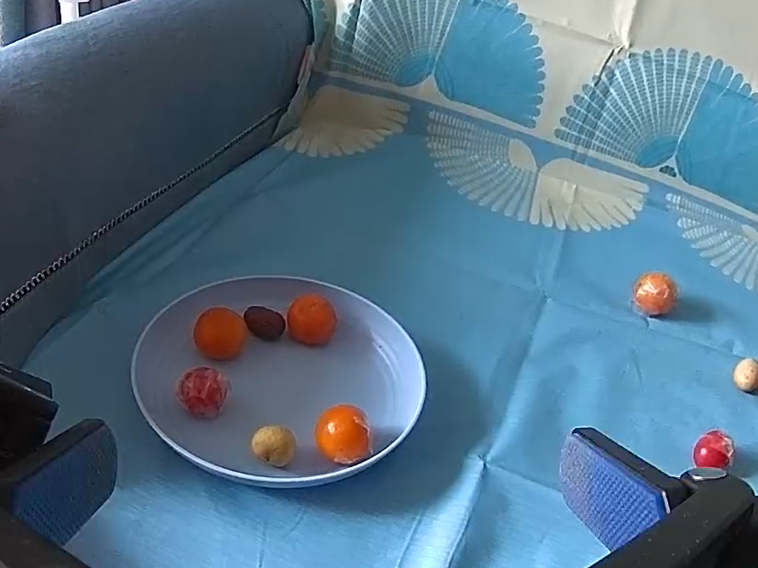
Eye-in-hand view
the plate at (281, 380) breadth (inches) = 7.8
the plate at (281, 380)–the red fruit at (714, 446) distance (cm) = 31.7
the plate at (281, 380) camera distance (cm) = 47.7
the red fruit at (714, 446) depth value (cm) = 42.9
